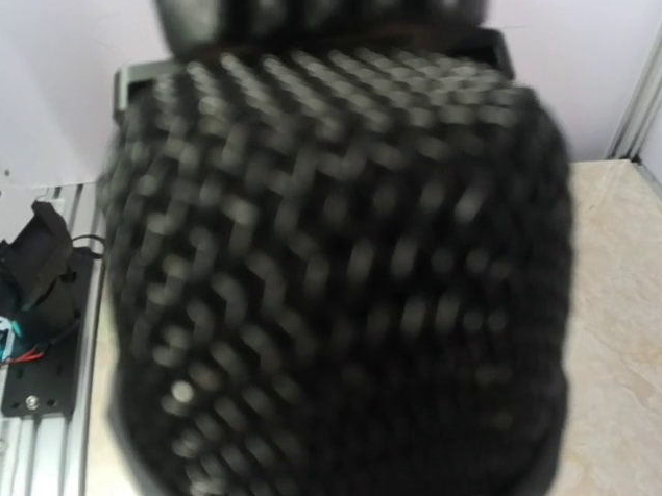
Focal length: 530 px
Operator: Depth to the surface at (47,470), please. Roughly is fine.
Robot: 40 cm.
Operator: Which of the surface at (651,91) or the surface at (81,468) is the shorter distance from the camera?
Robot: The surface at (81,468).
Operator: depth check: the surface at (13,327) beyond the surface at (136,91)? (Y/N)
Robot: Y.
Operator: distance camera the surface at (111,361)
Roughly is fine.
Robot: 47 cm.
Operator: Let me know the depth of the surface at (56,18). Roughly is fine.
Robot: 49 cm.
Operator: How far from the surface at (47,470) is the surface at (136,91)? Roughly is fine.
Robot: 40 cm.
